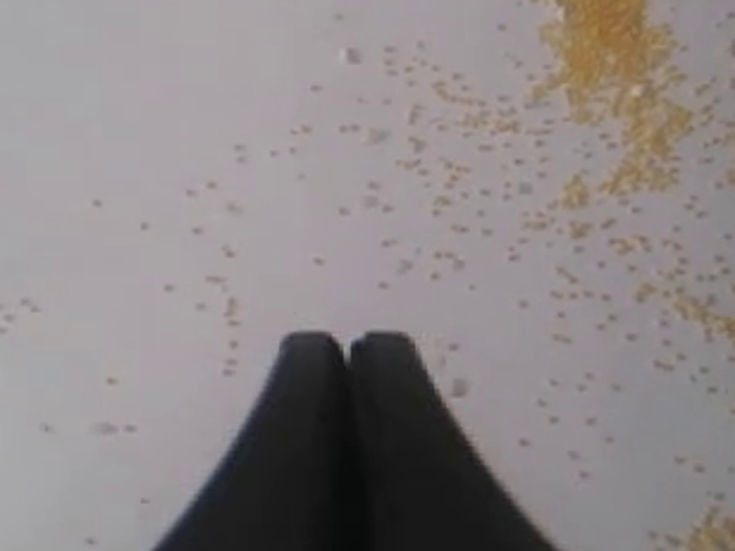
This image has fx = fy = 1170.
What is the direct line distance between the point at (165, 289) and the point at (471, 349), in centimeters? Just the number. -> 7.3
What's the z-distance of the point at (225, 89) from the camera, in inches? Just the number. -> 11.3
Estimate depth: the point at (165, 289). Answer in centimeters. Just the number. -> 28.1
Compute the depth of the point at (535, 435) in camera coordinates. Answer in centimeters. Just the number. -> 27.8
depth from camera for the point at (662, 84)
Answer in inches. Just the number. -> 11.3
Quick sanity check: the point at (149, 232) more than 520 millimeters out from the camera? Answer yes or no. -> No
